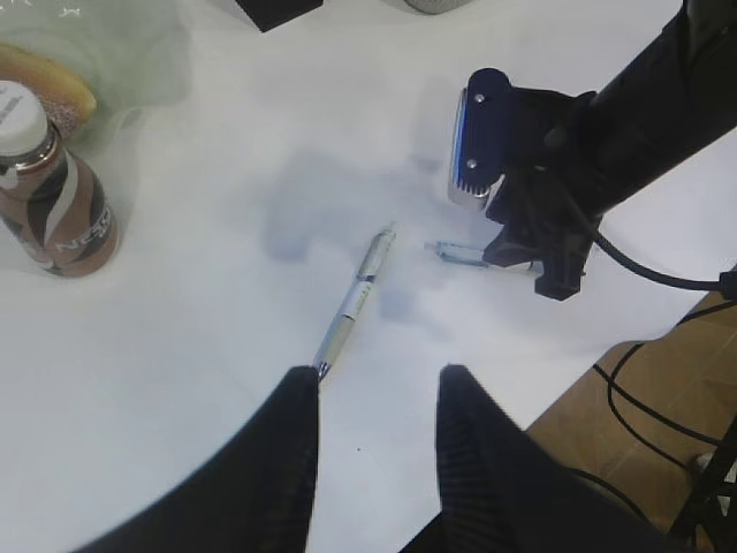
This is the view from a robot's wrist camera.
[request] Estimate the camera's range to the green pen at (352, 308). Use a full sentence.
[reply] Along the camera's viewing axis, the green pen at (352, 308) is 43.3 cm out.
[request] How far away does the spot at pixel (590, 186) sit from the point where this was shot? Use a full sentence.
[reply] Relative to the camera, the spot at pixel (590, 186) sits at a depth of 31.5 cm.
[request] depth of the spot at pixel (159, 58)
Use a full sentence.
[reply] Seen from the camera, the spot at pixel (159, 58) lies at a depth of 45.4 cm.
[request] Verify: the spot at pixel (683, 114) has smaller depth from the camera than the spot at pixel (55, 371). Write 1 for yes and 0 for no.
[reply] 1
